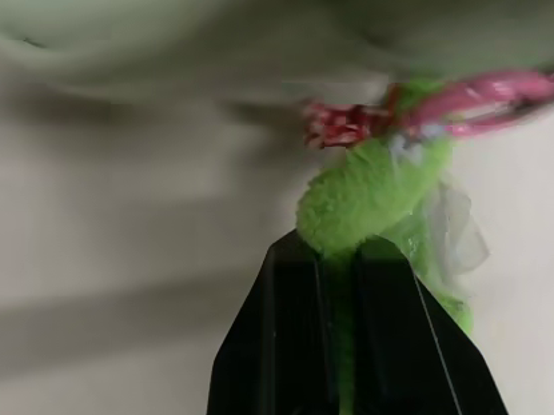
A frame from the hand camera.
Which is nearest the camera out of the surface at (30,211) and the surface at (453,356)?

surface at (453,356)

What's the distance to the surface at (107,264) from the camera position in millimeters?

104

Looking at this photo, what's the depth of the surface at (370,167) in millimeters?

76

